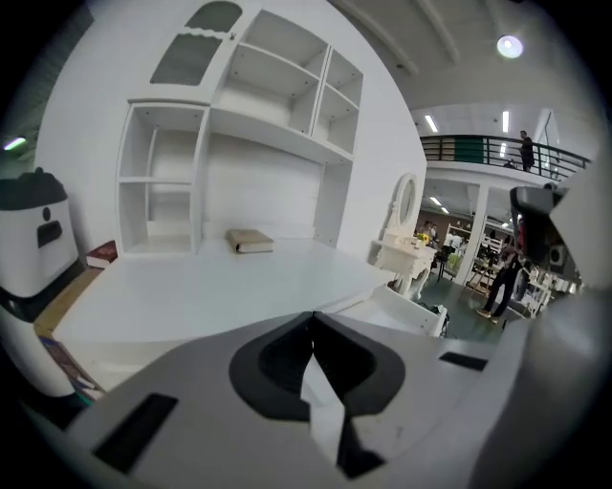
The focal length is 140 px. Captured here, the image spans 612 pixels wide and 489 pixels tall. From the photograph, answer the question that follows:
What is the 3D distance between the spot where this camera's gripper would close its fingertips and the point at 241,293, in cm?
27.0

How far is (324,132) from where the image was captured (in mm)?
804

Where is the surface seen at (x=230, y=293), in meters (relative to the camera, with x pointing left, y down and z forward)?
(0.182, 0.118, 0.305)

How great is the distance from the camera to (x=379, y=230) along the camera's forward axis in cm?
144.3

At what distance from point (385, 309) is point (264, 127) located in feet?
2.877

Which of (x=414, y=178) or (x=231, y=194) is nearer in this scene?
(x=231, y=194)

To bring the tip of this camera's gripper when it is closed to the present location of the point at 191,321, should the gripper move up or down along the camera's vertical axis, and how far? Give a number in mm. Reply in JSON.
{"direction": "down", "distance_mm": 89}

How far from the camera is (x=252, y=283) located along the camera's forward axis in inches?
14.35

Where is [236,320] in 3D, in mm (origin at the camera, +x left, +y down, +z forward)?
(135, 144, 235)

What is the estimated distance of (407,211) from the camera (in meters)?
1.688

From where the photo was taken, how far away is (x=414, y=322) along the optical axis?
0.437 meters

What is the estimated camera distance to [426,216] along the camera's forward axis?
5.639 m

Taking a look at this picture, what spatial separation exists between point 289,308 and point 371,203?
1.231 m

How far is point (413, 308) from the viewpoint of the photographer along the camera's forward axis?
0.453 m

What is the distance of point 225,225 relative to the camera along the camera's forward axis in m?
0.674

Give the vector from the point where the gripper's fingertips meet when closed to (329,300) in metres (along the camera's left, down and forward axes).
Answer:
(-0.043, 0.088, 0.233)

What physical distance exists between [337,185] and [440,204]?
6.867 m

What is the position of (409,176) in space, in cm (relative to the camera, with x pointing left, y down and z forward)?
(-116.4, -77.9, 137.9)

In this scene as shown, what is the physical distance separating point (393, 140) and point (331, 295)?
1.635 m

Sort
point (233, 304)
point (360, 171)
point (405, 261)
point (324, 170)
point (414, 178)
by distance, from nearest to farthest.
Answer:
point (233, 304), point (324, 170), point (360, 171), point (405, 261), point (414, 178)

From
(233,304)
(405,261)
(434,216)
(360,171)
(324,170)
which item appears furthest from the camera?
(434,216)

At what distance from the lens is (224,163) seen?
2.000ft

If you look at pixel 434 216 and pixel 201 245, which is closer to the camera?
pixel 201 245

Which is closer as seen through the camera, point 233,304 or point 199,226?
point 233,304

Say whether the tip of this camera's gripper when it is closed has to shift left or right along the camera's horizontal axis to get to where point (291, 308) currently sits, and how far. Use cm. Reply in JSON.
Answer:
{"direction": "left", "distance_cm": 4.6}

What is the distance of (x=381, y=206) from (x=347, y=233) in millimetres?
515

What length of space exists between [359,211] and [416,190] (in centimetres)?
113.0
